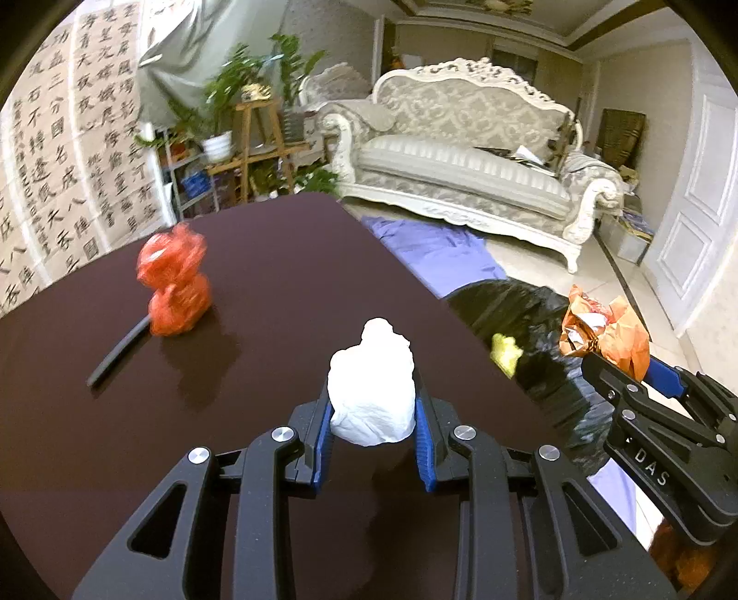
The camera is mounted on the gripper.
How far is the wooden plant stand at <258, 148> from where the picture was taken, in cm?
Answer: 117.2 cm or so.
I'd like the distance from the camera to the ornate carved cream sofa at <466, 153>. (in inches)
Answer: 53.0 in.
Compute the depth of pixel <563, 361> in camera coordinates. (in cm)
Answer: Estimated at 32.2 cm.
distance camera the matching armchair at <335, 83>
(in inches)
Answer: Looks like 100.6 in.
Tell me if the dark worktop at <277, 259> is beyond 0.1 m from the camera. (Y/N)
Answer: Y
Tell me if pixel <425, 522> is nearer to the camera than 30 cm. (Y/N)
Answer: Y
